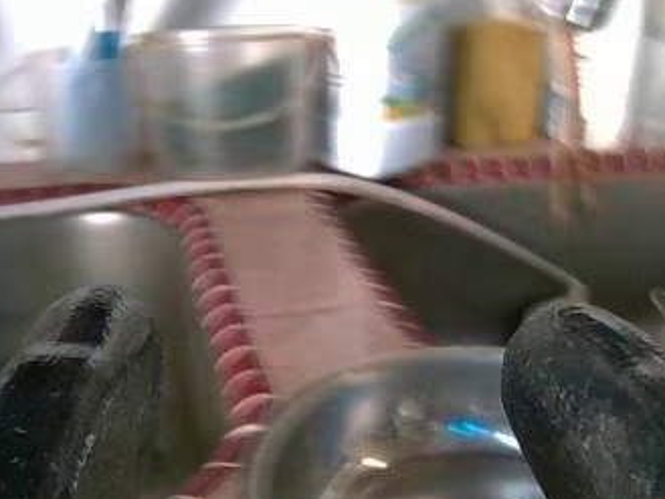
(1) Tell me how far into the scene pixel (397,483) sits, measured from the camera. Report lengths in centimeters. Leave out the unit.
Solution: 25.3
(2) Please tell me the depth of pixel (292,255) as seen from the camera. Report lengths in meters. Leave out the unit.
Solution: 0.423
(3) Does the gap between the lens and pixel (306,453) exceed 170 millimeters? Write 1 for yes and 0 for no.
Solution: 1
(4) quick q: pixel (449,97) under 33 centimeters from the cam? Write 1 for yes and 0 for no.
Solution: 0
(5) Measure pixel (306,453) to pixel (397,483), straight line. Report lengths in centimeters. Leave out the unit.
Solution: 3.3
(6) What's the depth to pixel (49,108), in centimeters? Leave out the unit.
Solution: 51.4
